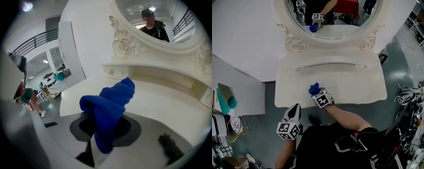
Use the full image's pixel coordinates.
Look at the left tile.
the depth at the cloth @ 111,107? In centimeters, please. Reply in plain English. From the lens, the cloth @ 111,107 is about 6.4cm away.
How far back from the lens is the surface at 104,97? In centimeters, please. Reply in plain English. The camera sees the surface at 104,97 at a depth of 7.5cm.
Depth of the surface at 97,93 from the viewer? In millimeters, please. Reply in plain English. The depth of the surface at 97,93 is 204mm.
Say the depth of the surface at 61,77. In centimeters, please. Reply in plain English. In this image, the depth of the surface at 61,77 is roughly 68.6cm.
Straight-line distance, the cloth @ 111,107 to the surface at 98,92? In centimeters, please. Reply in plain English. The straight-line distance between the cloth @ 111,107 and the surface at 98,92 is 15.4cm.
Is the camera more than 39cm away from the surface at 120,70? no
